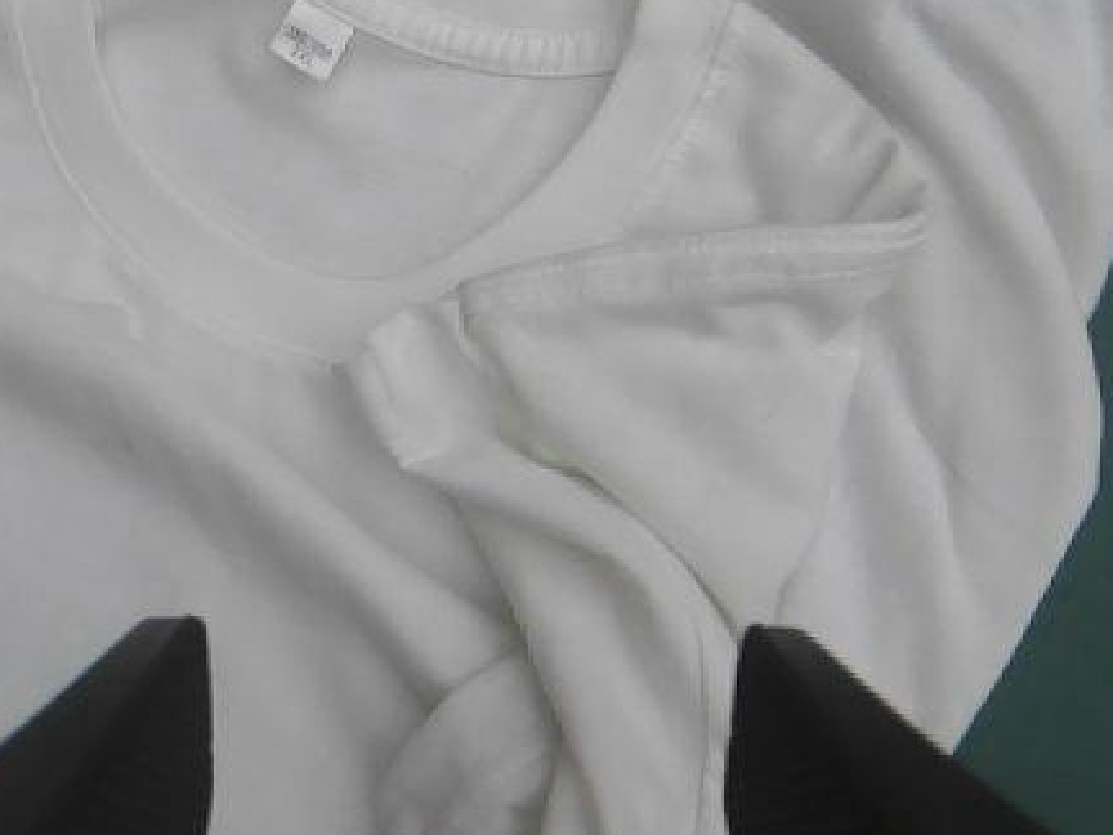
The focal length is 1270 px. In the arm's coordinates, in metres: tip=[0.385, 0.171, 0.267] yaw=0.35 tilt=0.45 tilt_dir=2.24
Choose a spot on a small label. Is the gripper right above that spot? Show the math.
Small label: pixel (318, 42)
Going straight down, the gripper lands at: (564, 575)
Gap right in the image ≈ -0.063 m
Gap up in the image ≈ 0.126 m
Image right, in the arm's axes = (cos(yaw), sin(yaw)) = (cos(0.35), sin(0.35)) = (0.939, 0.343)
Image up, in the arm's axes = (-sin(yaw), cos(yaw)) = (-0.343, 0.939)
Move = gap right · image right + gap up · image up = -0.063 · (0.939, 0.343) + 0.126 · (-0.343, 0.939) = (-0.102, 0.097) m
Goal = tip + move = (0.385, 0.171) + (-0.102, 0.097) = (0.283, 0.268) m
Length of the move = √((-0.102)² + 0.097²) = 0.141 m
Lined up (within 0.02 m)? 0.141 ≥ 0.02, so no
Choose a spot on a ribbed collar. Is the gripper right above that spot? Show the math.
Ribbed collar: pixel (382, 310)
Going straight down, the gripper lands at: (564, 575)
Gap right in the image ≈ -0.047 m
Gap up in the image ≈ 0.062 m
Image right, in the arm's axes = (cos(yaw), sin(yaw)) = (cos(0.35), sin(0.35)) = (0.939, 0.343)
Image up, in the arm's axes = (-sin(yaw), cos(yaw)) = (-0.343, 0.939)
Move = gap right · image right + gap up · image up = -0.047 · (0.939, 0.343) + 0.062 · (-0.343, 0.939) = (-0.065, 0.042) m
Goal = tip + move = (0.385, 0.171) + (-0.065, 0.042) = (0.320, 0.213) m
Length of the move = √((-0.065)² + 0.042²) = 0.077 m
Lined up (within 0.02 m)? 0.077 ≥ 0.02, so no
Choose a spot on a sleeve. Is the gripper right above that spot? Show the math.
Sleeve: pixel (689, 310)
Going straight down, the gripper lands at: (564, 575)
Gap right in the image ≈ 0.026 m
Gap up in the image ≈ 0.059 m
Image right, in the arm's axes = (cos(yaw), sin(yaw)) = (cos(0.35), sin(0.35)) = (0.939, 0.343)
Image up, in the arm's axes = (-sin(yaw), cos(yaw)) = (-0.343, 0.939)
Move = gap right · image right + gap up · image up = 0.026 · (0.939, 0.343) + 0.059 · (-0.343, 0.939) = (0.004, 0.064) m
Goal = tip + move = (0.385, 0.171) + (0.004, 0.064) = (0.389, 0.235) m
Length of the move = √(0.004² + 0.064²) = 0.064 m
Lined up (within 0.02 m)? 0.064 ≥ 0.02, so no
